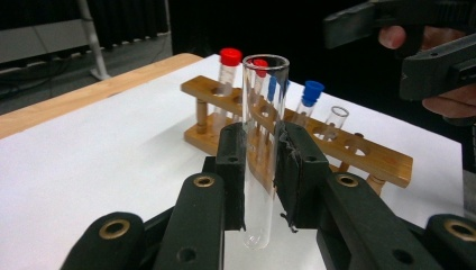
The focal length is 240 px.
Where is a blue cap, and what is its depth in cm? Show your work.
Position in the image: (314, 87)
Endpoints: (309, 105), (315, 81)
Apparent size = sqrt((315 - 309)^2 + (105 - 81)^2) = 25 px
Physical size: about 2.2 cm
Depth = focal length * physical size / apparent size = 240 * 2.2 / 25 = 21.1 cm
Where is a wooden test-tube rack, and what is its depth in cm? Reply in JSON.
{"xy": [387, 165], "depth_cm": 20.1}
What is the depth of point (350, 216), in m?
0.056
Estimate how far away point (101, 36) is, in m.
2.005
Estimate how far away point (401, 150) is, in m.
0.356
